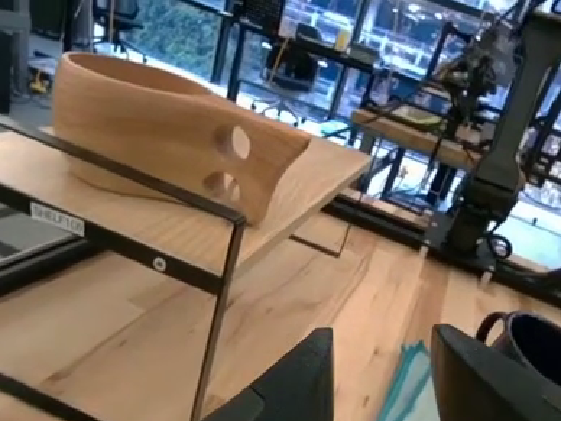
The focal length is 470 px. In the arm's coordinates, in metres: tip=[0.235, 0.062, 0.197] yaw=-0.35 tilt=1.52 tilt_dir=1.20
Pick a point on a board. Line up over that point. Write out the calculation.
Board: pixel (42, 183)
Going straight down, the gripper lands: below the image
Gap right in the image ~ -0.170 m
Gap up in the image ~ 0.167 m
Image right, in the arm's axes = (cos(yaw), sin(yaw)) = (cos(-0.35), sin(-0.35)) = (0.939, -0.343)
Image up, in the arm's axes = (-sin(yaw), cos(yaw)) = (0.343, 0.939)
Move = gap right * image right + gap up * image up = -0.170 * (0.939, -0.343) + 0.167 * (0.343, 0.939) = (-0.102, 0.215) m
Goal = tip + move = (0.235, 0.062) + (-0.102, 0.215) = (0.133, 0.277) m
Distance to move = sqrt((-0.102)**2 + 0.215**2) = 0.238 m
Lined up before the move (within 0.02 m)? 0.238 >= 0.02, so no
